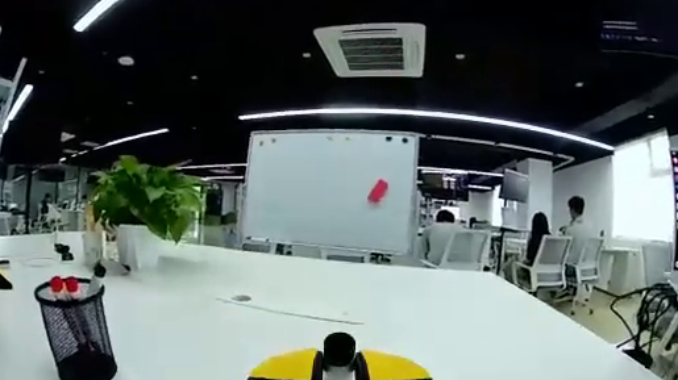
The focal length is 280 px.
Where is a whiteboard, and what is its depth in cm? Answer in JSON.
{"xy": [312, 180], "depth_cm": 142.0}
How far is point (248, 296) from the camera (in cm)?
57.1
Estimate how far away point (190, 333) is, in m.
0.36
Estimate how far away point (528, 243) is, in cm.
259.2
